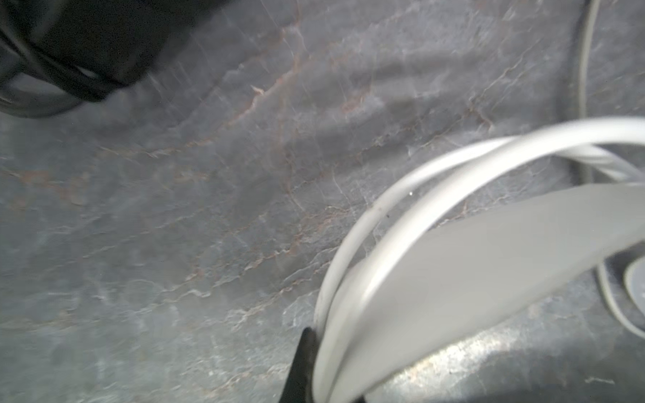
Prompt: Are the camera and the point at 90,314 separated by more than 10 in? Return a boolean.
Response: False

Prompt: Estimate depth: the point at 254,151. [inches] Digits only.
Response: 6

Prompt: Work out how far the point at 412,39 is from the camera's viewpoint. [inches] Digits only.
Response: 6

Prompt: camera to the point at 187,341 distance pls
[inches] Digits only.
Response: 6

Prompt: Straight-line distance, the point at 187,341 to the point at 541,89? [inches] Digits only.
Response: 10

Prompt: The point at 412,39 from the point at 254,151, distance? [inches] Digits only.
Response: 4

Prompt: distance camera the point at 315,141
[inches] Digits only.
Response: 6

